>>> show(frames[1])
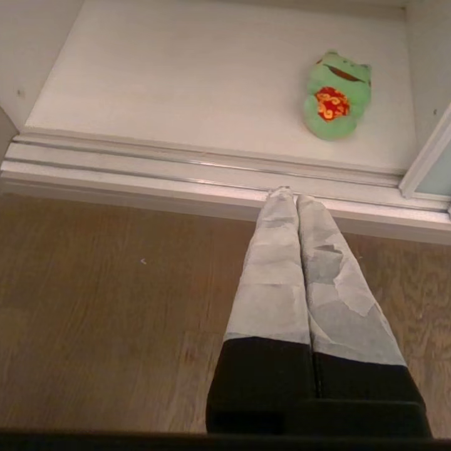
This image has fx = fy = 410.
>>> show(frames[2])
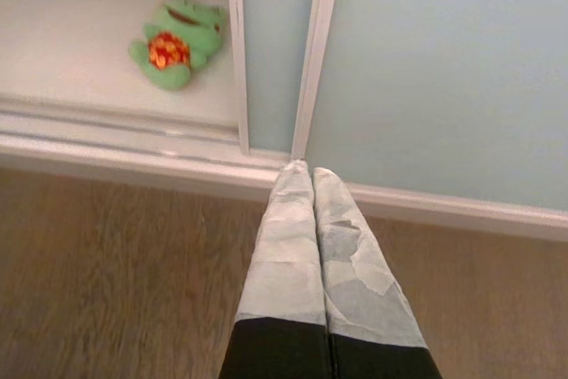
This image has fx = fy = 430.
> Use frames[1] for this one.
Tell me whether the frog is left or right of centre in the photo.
right
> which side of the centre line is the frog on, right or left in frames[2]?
left
